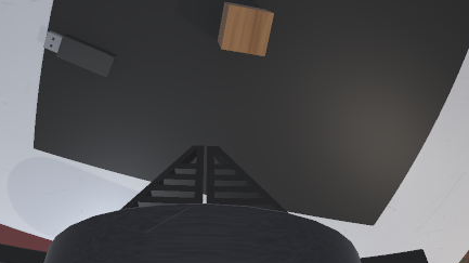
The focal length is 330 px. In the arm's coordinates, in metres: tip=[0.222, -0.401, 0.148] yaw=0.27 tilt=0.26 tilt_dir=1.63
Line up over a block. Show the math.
Block: pixel (245, 28)
Spot straight below the gripper: (197, 66)
Error right in the image ~ 0.027 m
Error up in the image ~ 0.031 m
Image right, in the arm's axes = (cos(yaw), sin(yaw)) = (cos(0.27), sin(0.27)) = (0.964, 0.267)
Image up, in the arm's axes = (-sin(yaw), cos(yaw)) = (-0.267, 0.964)
Move = error right * image right + error up * image up = 0.027 * (0.964, 0.267) + 0.031 * (-0.267, 0.964) = (0.018, 0.037) m
Goal = tip + move = (0.222, -0.401) + (0.018, 0.037) = (0.240, -0.364) m
Length of the move = sqrt(0.018**2 + 0.037**2) = 0.041 m
Lined up to begin with (within 0.02 m)? 0.041 >= 0.02, so no
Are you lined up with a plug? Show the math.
Plug: pixel (80, 53)
Spot straight below the gripper: (197, 66)
Error right in the image ~ -0.081 m
Error up in the image ~ 0.012 m
Image right, in the arm's axes = (cos(yaw), sin(yaw)) = (cos(0.27), sin(0.27)) = (0.964, 0.267)
Image up, in the arm's axes = (-sin(yaw), cos(yaw)) = (-0.267, 0.964)
Move = error right * image right + error up * image up = -0.081 * (0.964, 0.267) + 0.012 * (-0.267, 0.964) = (-0.081, -0.010) m
Goal = tip + move = (0.222, -0.401) + (-0.081, -0.010) = (0.141, -0.411) m
Length of the move = sqrt((-0.081)**2 + (-0.010)**2) = 0.082 m
Lined up (within 0.02 m)? 0.082 >= 0.02, so no
